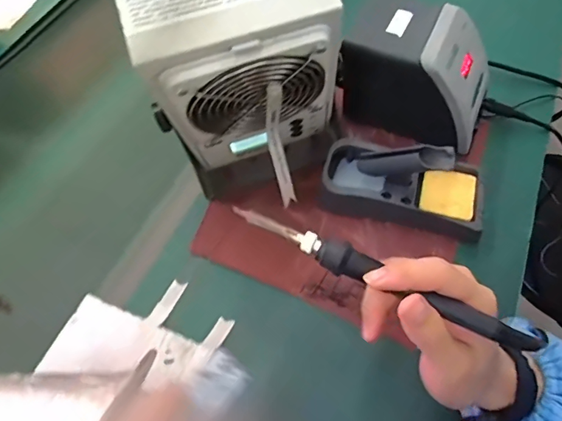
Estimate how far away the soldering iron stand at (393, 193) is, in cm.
46.2
